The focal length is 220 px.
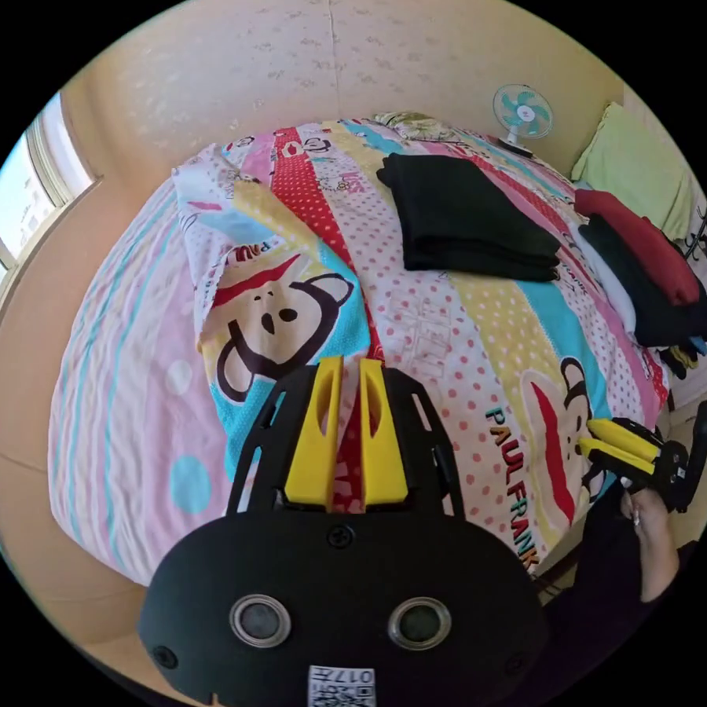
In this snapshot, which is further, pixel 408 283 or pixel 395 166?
pixel 395 166

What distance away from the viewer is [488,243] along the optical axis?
249 millimetres

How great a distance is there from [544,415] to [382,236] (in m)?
0.30

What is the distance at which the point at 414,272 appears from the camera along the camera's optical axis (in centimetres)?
25.9

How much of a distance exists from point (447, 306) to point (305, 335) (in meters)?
0.16

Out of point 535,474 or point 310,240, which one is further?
point 310,240

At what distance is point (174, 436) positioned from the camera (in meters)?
0.18

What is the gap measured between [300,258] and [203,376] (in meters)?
0.19

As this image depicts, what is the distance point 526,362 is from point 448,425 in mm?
123

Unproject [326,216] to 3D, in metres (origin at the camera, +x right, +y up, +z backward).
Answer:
(-0.043, 0.221, -0.317)

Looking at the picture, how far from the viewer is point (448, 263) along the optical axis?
0.25m

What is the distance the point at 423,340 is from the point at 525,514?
0.682 feet

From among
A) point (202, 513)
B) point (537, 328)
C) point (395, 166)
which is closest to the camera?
point (202, 513)

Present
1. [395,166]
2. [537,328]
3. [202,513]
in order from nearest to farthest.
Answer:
[202,513], [537,328], [395,166]

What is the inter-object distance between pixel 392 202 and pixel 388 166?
119 mm

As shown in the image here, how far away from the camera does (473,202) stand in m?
0.28

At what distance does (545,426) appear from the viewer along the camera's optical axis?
168 mm

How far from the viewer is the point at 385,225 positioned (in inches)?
12.17

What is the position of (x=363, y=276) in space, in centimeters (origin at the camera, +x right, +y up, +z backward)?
(1.2, 9.2, -25.6)

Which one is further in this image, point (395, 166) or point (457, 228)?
point (395, 166)

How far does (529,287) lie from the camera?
24.8cm

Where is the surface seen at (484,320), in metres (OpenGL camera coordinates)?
(0.148, 0.039, -0.225)

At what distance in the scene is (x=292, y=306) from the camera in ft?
0.77
